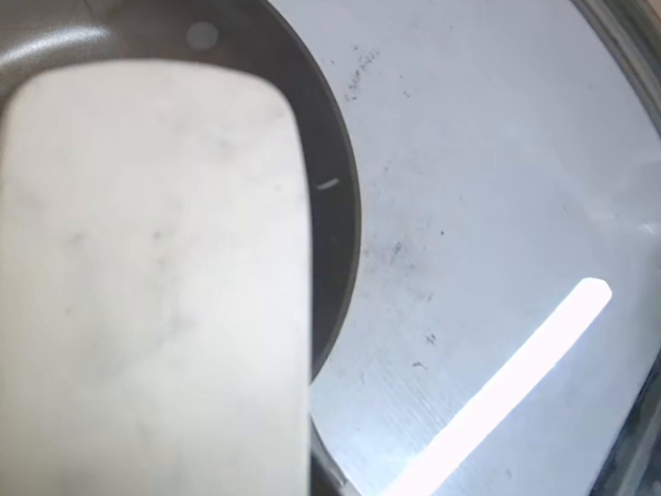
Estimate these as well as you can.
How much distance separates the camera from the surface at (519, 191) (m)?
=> It's 0.525 metres away.
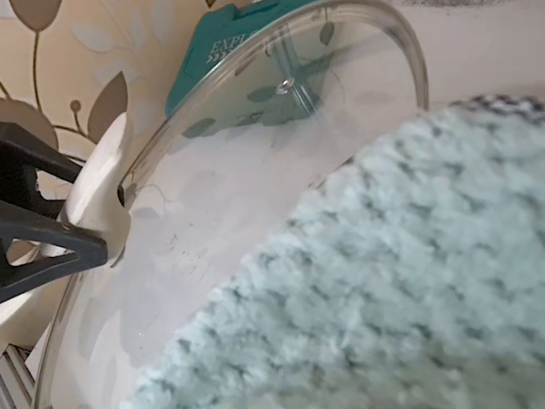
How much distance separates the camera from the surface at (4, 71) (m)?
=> It's 0.659 metres away.
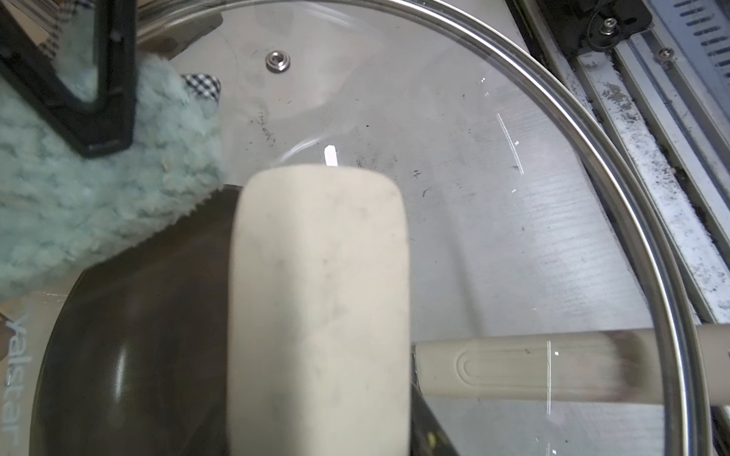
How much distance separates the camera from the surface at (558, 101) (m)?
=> It's 0.171 metres away.
